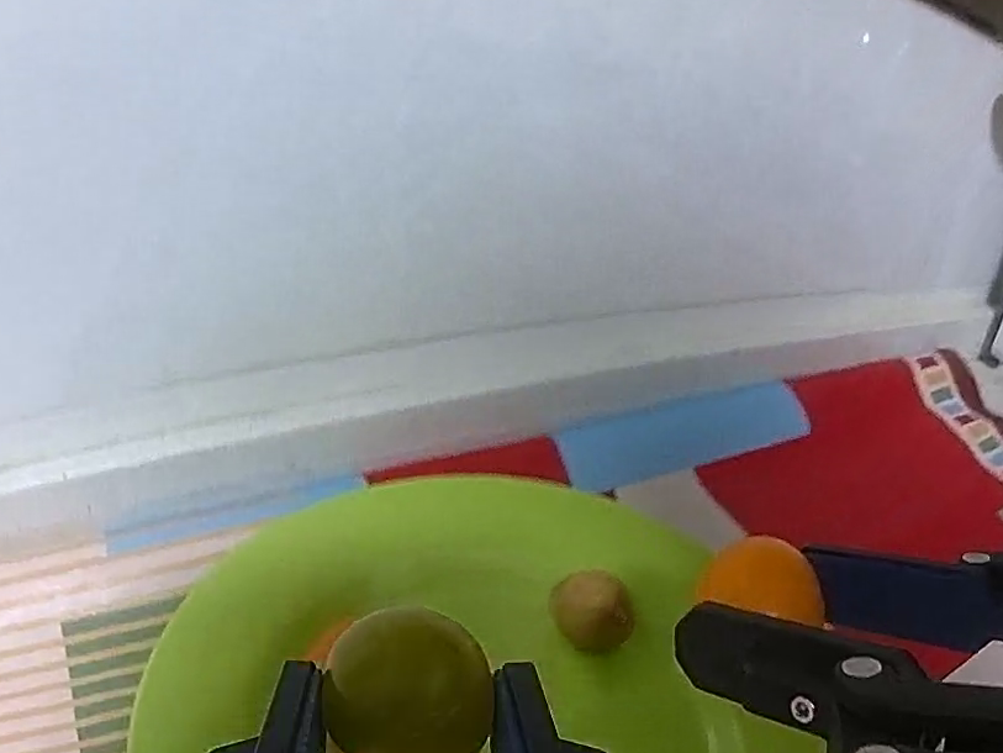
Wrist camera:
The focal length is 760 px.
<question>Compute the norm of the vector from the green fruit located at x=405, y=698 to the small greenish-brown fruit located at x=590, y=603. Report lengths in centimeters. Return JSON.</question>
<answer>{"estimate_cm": 15.2}</answer>
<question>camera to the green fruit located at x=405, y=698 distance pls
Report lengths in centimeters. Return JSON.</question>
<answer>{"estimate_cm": 10.4}</answer>
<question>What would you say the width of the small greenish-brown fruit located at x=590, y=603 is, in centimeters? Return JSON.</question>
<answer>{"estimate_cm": 2.6}</answer>
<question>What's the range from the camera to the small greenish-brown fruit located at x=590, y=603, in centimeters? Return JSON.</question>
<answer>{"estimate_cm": 24.3}</answer>
